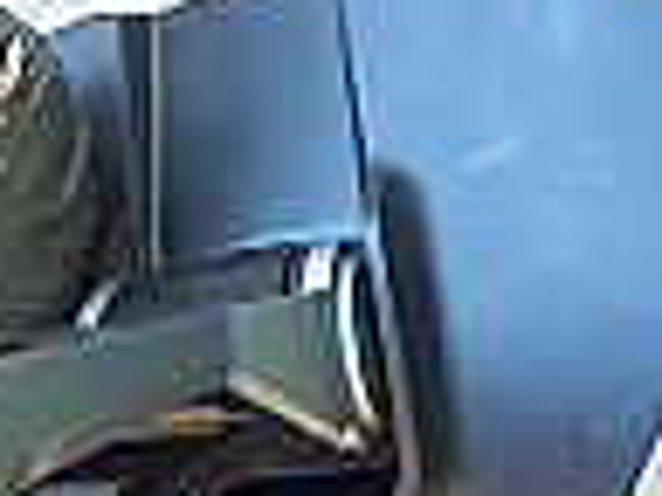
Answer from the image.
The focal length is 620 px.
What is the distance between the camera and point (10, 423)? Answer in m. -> Point (10, 423) sits about 0.152 m away.
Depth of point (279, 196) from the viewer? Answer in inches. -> 18.7 in or so.
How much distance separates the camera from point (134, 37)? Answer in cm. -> 51.6 cm.
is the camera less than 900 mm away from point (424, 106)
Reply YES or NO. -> YES.
